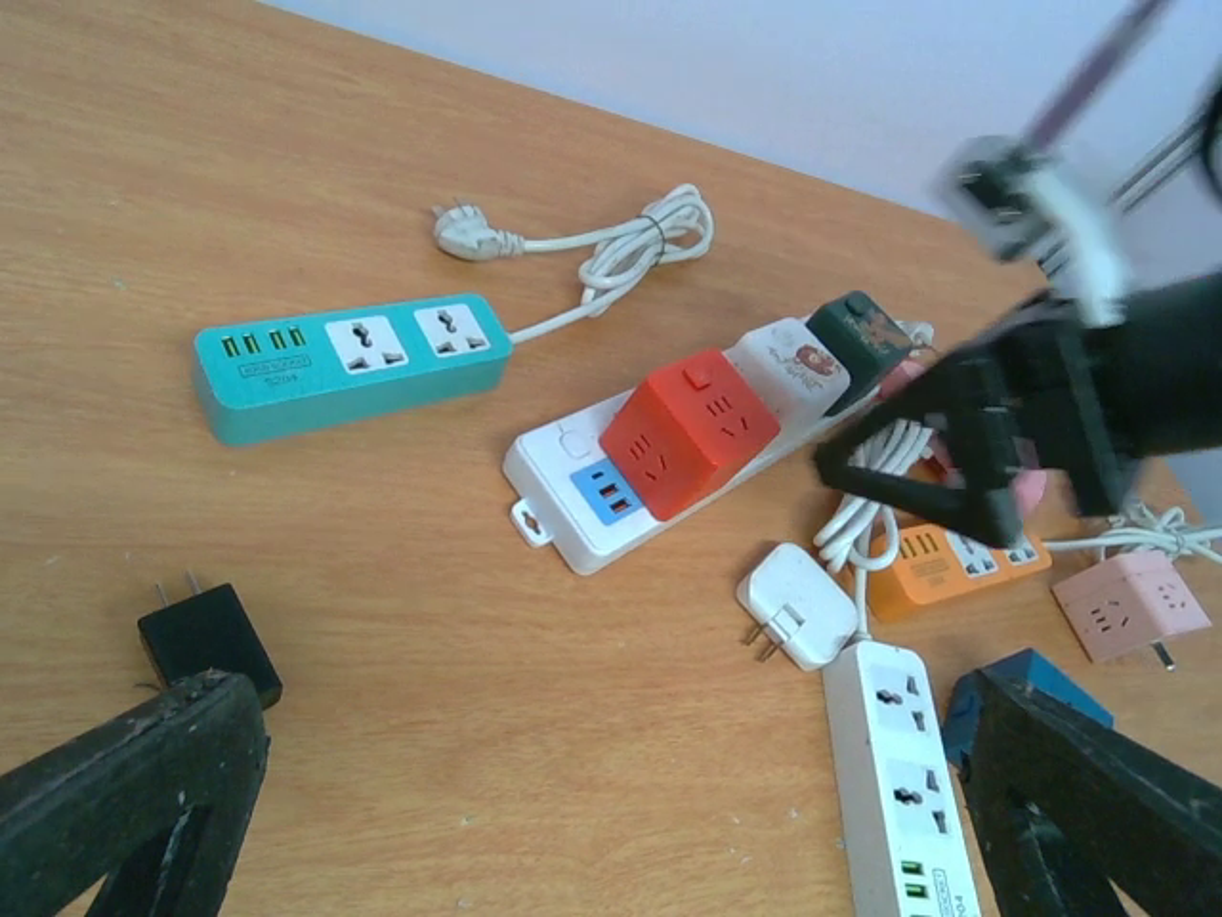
> A person stands across from the camera looking straight at it. To that person, is the white corded plug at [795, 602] on the right or left side of the teal USB socket?
left
> Suppose a fan blew on the white corded plug from the side that faces away from the centre of the picture. Which way would it get pushed, right or left?
left
> If the screen darkens row by row starting at the bottom, which of the teal USB socket or the white corded plug goes dark first?
the white corded plug
> Where should a text box go to avoid covering the teal USB socket, right or left?
right
